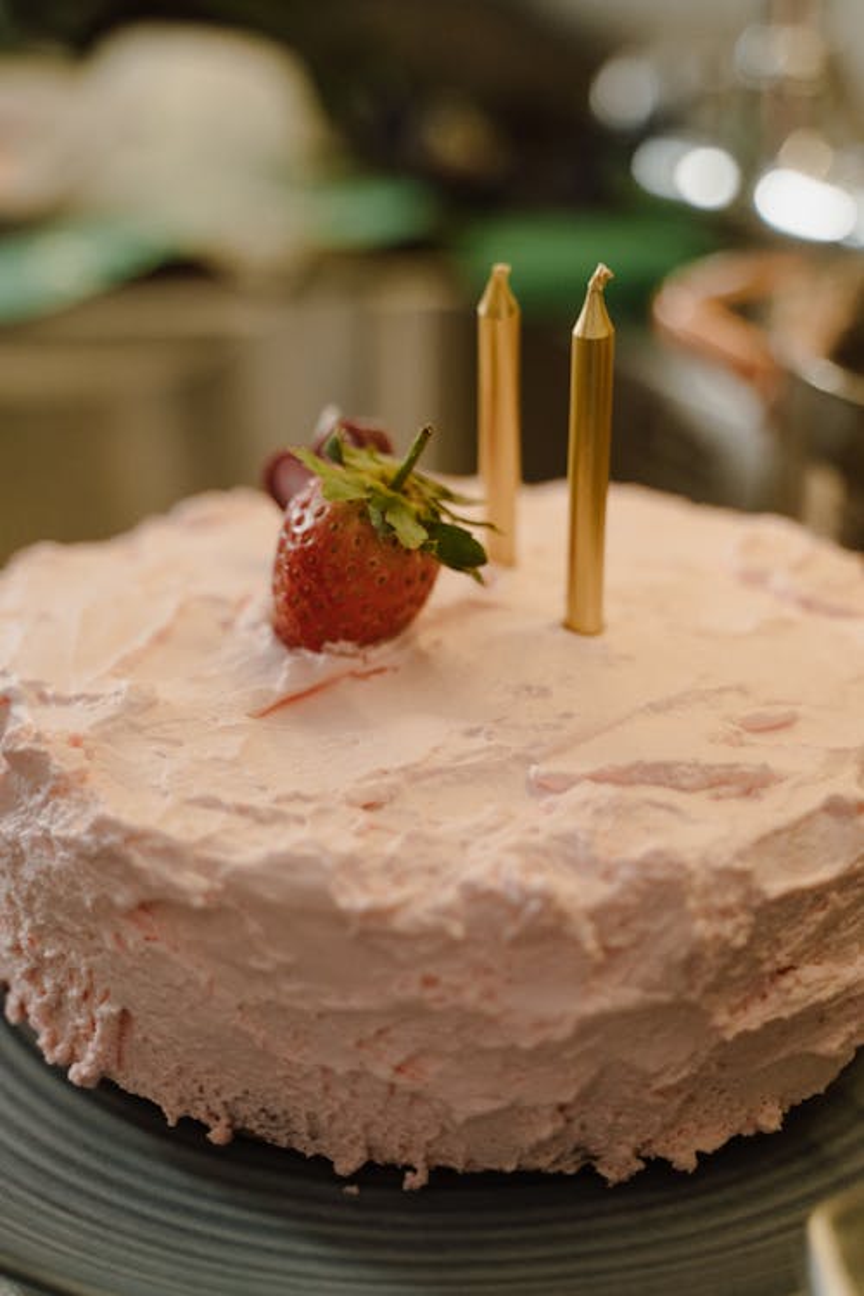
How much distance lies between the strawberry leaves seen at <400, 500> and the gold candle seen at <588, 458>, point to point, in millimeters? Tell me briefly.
Estimated: 34 millimetres.
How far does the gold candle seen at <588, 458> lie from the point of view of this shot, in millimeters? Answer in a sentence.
The camera is 409 millimetres from the gold candle seen at <588, 458>.
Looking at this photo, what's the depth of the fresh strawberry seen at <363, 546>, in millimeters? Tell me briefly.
Estimated at 396 millimetres.
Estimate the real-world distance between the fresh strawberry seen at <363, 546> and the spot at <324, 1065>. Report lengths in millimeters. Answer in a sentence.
I'd say 81 millimetres.
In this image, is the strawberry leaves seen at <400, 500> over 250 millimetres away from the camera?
yes
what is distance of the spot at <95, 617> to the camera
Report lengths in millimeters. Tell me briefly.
Depth: 436 millimetres.
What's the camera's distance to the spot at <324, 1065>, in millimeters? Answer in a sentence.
It's roughly 374 millimetres from the lens.
